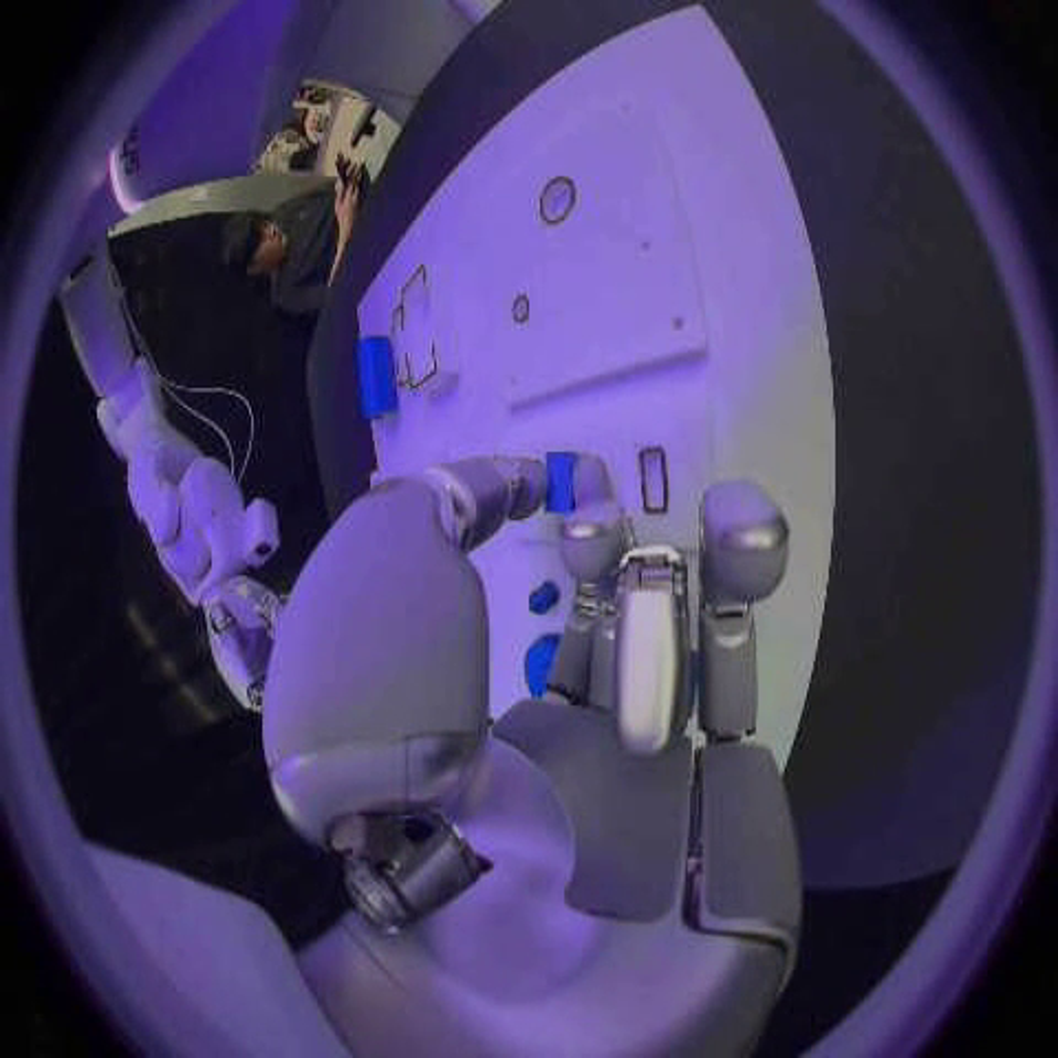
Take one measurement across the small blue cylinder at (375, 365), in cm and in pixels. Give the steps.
Actual size: about 6.1 cm
Endpoints: (374, 335), (379, 415)
Size in pixels = sqrt((379 - 374)^2 + (415 - 335)^2) = 80 px
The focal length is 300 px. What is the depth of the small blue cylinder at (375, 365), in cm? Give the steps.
Distance = focal length * actual size / size in pixels = 300 * 6.1 / 80 = 22.9 cm
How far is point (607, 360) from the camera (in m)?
0.127
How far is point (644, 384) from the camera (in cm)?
12.5
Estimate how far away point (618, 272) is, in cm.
11.3
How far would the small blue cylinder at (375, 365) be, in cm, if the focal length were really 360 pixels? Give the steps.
Distance = focal length * actual size / size in pixels = 360 * 6.1 / 80 = 27.4 cm
